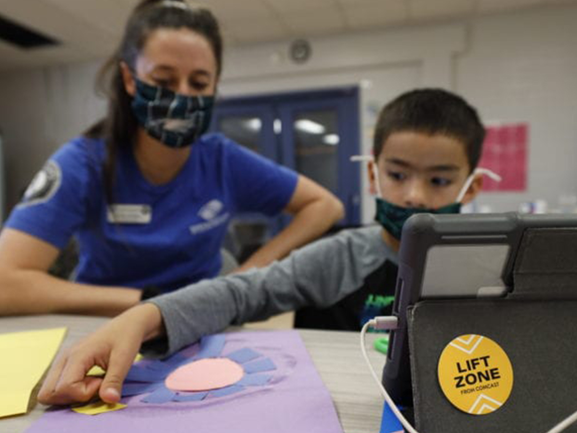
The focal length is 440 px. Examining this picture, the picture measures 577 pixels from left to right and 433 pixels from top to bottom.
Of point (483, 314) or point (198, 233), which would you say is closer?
point (483, 314)

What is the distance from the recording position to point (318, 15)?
3557mm

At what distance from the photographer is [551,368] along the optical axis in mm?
330

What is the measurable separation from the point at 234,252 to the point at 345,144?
2.64 metres

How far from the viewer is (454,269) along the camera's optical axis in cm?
32

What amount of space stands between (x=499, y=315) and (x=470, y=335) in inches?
1.2

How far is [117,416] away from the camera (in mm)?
426

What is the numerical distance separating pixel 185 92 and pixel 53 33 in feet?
11.8

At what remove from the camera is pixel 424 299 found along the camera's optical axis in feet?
1.11

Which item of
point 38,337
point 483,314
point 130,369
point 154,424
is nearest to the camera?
point 483,314

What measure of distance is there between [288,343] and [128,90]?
768 millimetres

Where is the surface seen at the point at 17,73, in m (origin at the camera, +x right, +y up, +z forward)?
(-2.96, 1.56, 4.99)

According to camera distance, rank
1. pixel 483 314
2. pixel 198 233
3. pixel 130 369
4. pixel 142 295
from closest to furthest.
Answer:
pixel 483 314 → pixel 130 369 → pixel 142 295 → pixel 198 233

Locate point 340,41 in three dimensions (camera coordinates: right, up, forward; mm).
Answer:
(463, 1560, 3945)

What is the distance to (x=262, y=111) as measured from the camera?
4.31 m

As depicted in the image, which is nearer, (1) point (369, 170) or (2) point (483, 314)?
(2) point (483, 314)

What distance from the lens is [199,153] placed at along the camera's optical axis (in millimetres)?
1174

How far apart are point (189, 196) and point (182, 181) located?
4cm

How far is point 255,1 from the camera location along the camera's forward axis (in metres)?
3.32

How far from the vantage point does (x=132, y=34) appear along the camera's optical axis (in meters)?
1.06

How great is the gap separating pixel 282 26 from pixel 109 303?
3.44 metres

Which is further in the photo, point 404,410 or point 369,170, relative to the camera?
point 369,170

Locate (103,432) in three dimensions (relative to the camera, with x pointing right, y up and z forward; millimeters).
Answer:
(-162, -189, 396)
